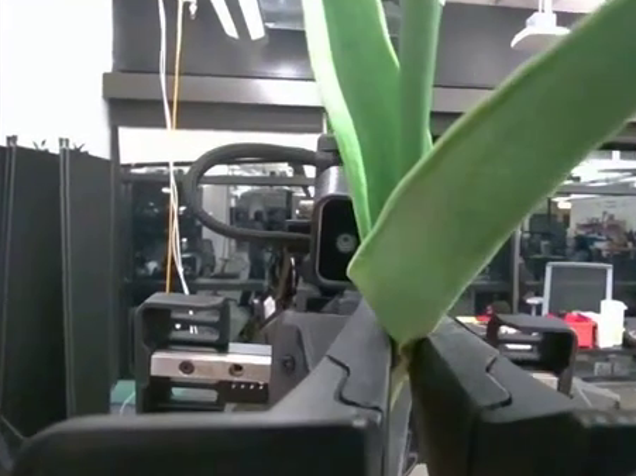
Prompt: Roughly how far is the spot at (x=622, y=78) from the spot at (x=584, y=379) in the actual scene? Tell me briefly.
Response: Around 4.17 m.

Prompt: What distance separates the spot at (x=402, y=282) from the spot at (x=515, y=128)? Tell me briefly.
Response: About 0.03 m, straight-line.

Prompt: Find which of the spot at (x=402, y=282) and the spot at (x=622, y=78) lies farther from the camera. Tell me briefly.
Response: The spot at (x=402, y=282) is more distant.

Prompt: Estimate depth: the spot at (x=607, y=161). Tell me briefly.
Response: About 3.69 m.

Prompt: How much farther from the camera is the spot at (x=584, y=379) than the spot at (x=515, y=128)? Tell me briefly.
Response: Approximately 3.40 m.

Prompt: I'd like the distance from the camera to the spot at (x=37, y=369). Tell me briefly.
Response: Its depth is about 2.65 m.

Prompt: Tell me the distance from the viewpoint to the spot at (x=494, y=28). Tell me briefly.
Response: Depth: 3.82 m.

